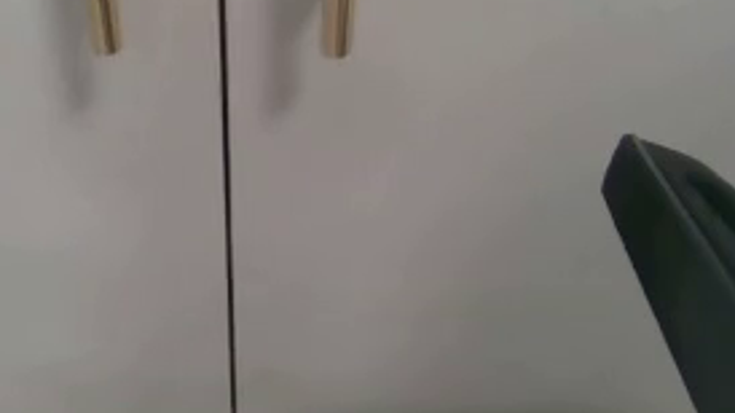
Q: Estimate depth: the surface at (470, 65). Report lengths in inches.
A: About 13.9 in.
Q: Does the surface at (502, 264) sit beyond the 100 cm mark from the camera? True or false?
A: False.
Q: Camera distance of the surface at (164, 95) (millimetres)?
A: About 346 mm.
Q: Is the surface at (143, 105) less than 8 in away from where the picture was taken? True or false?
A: False.
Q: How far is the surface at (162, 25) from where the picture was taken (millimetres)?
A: About 323 mm.
